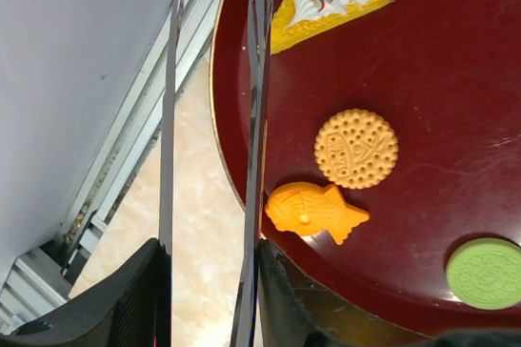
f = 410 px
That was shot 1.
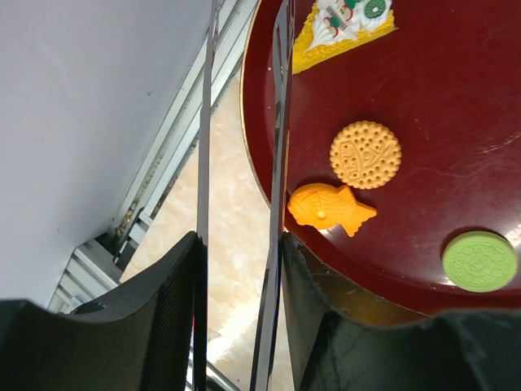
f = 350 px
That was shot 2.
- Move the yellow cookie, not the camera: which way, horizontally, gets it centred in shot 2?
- Left.
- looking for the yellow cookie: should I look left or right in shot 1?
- Right.
